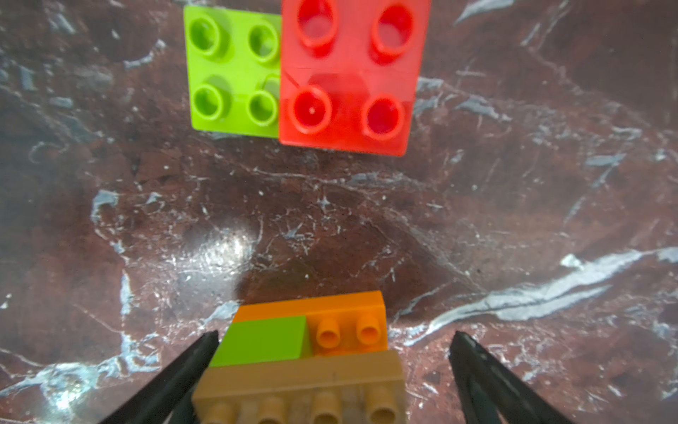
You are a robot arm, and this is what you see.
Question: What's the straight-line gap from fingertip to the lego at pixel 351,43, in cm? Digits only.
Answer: 9.5

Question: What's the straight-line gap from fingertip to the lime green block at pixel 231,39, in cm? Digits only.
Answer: 10.4

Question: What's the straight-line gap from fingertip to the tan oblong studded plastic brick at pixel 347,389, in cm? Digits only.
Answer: 2.7

